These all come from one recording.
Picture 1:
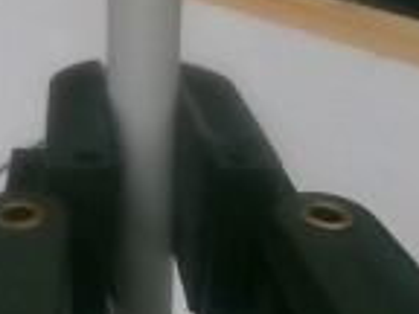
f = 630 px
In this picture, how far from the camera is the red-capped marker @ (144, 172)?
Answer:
9.5 cm
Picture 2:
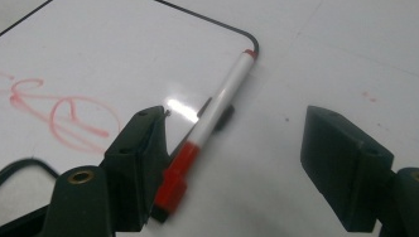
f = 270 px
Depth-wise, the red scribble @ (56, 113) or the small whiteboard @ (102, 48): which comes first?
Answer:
the red scribble
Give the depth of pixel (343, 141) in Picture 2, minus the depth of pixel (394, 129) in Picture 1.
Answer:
-26.8 cm
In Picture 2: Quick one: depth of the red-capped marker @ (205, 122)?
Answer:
16.4 cm
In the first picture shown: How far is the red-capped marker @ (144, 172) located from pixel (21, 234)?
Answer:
3.1 cm
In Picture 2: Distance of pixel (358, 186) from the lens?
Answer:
7.5 cm
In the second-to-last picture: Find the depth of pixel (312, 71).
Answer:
38.9 cm
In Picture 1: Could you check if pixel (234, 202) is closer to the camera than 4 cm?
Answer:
no
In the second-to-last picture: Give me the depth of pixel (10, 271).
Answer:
6.1 cm
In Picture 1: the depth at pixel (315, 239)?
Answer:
7.2 cm
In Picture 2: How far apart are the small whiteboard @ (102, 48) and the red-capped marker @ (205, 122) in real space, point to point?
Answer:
11.4 cm
